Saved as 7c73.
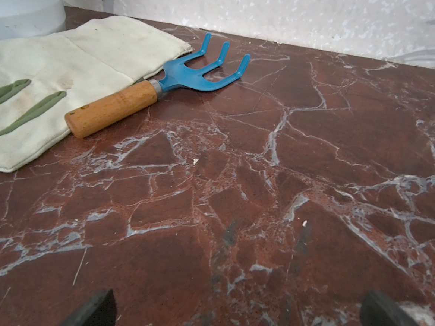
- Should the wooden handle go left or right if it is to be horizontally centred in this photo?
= right
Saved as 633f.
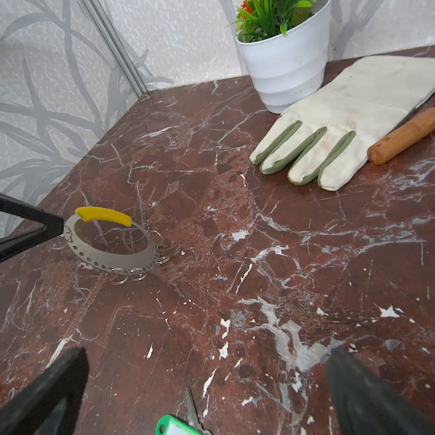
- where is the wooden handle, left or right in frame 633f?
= right
